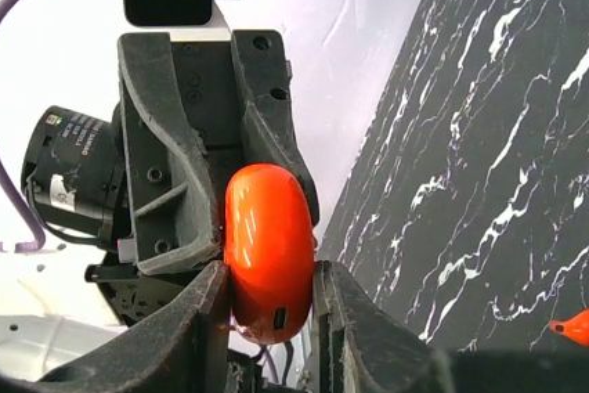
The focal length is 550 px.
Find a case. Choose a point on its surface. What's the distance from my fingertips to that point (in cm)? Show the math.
Where the fingertips would meet: pixel (274, 270), depth ≈ 14.9 cm
Case: pixel (270, 248), depth ≈ 13.0 cm
Ahead = object depth − fingertip depth = 13.0 − 14.9 = -1.9 cm
Right of the fingertips ≈ 0.0 cm
Down from the fingertips ≈ -0.7 cm
Distance = √(ahead² + right² + down²) = √((-1.9)² + 0.0² + (-0.7)²) = 2.0 cm
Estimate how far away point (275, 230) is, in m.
0.132
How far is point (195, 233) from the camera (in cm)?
17.9
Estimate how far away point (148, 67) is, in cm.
21.9
